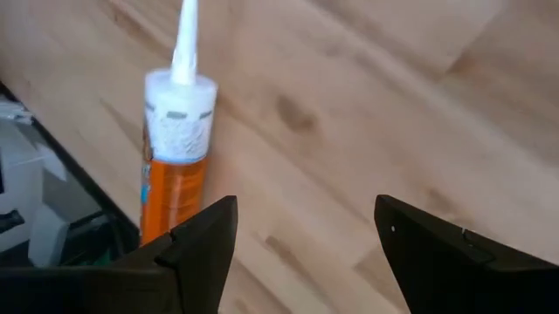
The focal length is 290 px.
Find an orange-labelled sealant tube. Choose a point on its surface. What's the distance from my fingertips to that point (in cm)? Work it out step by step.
Where the fingertips would meet: pixel (311, 206), depth ~ 10.9 cm
Orange-labelled sealant tube: pixel (181, 92), depth ~ 20.1 cm
Ahead = object depth - fingertip depth = 20.1 - 10.9 = 9.2 cm
Right of the fingertips ~ -8.3 cm
Down from the fingertips ~ -6.5 cm
Total distance = sqrt(ahead**2 + right**2 + down**2) = sqrt(9.2**2 + (-8.3)**2 + (-6.5)**2) = 14.0 cm
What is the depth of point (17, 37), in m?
0.390
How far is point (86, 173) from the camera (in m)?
0.407
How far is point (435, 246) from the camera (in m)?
0.071
